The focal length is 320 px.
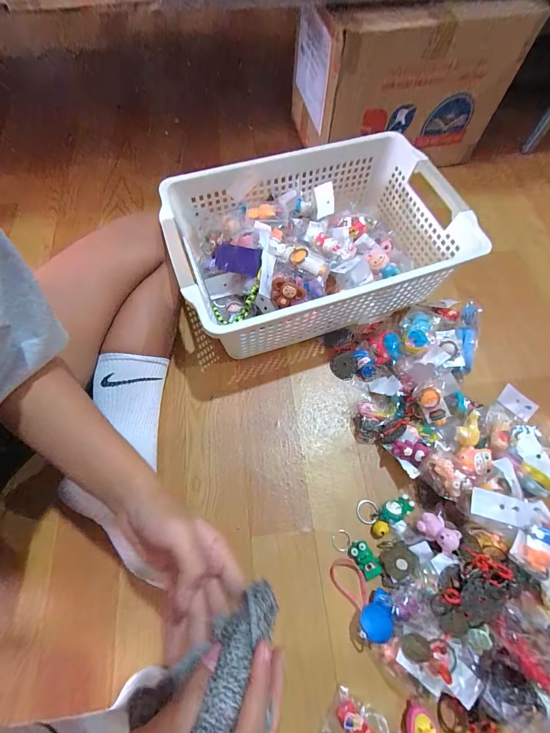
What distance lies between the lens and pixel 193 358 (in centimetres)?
52.6

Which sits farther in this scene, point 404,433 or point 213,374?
point 213,374

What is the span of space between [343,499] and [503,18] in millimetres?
849

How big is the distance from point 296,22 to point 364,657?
97.7 cm

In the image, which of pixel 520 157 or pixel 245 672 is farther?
pixel 520 157

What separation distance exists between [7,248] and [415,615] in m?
0.525

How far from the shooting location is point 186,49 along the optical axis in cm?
54.0

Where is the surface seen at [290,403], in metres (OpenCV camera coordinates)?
(0.024, 0.058, 0.495)

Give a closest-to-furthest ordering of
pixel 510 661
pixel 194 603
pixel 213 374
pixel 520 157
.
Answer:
pixel 194 603
pixel 510 661
pixel 213 374
pixel 520 157

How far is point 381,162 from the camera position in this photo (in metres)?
0.568

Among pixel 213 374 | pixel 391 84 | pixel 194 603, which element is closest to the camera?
pixel 194 603

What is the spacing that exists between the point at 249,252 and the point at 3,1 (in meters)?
0.466

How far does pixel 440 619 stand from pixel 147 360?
0.471 meters

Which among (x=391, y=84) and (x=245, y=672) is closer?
(x=245, y=672)

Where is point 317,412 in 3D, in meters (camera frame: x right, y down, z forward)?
(0.064, 0.069, 0.486)

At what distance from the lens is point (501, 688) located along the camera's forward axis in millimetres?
327

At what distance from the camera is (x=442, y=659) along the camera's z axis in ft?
1.138

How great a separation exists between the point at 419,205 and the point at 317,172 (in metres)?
0.181

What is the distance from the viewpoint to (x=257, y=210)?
526mm

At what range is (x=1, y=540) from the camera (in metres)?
0.403

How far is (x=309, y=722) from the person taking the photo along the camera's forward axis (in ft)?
1.136

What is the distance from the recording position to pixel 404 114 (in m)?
0.599

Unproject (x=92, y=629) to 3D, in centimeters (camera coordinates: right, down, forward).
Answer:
(-21.4, 30.8, 37.6)
